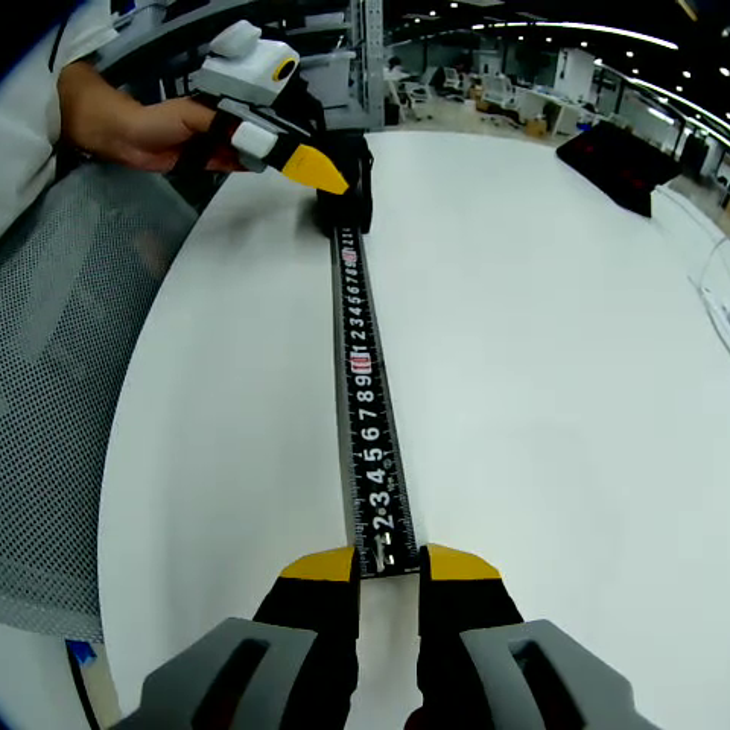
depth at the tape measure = 4.5 inches
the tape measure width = 1.0 inches
